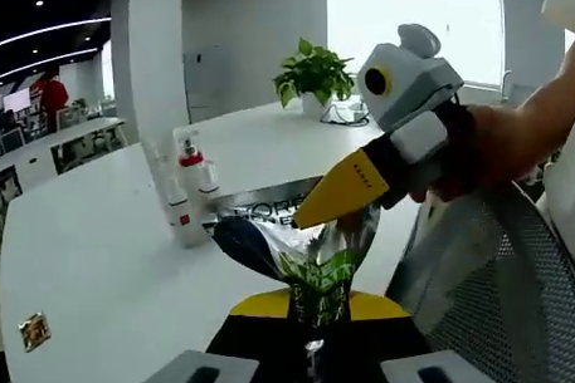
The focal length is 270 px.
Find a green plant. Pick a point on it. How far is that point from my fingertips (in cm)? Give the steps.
Where the fingertips would meet: at (310, 271), depth ≈ 12.4 cm
Green plant: at (316, 69), depth ≈ 113.5 cm
Ahead = object depth - fingertip depth = 113.5 - 12.4 = 101.1 cm
Right of the fingertips ≈ 0.5 cm
Down from the fingertips ≈ -49.4 cm
Total distance = sqrt(ahead^2 + right^2 + down^2) = sqrt(101.1^2 + 0.5^2 + (-49.4)^2) = 112.5 cm
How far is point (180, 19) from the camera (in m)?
2.402
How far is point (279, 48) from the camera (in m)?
2.723
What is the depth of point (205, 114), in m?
3.468
